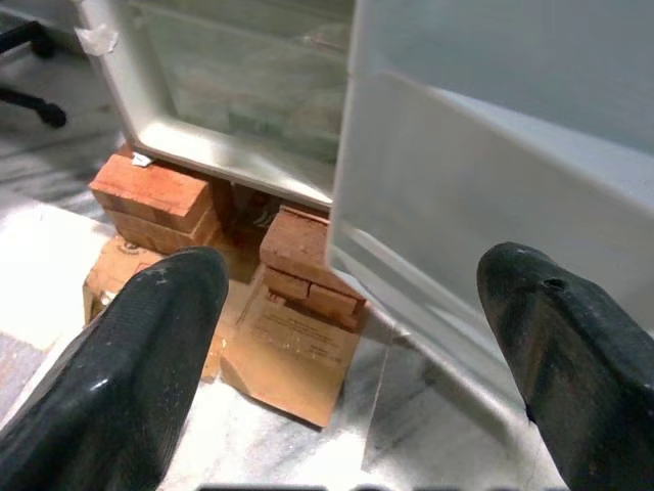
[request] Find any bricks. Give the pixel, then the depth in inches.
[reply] (153, 199), 29.7 inches
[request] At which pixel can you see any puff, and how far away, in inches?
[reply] puff not found
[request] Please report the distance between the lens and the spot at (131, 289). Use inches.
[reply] 2.8
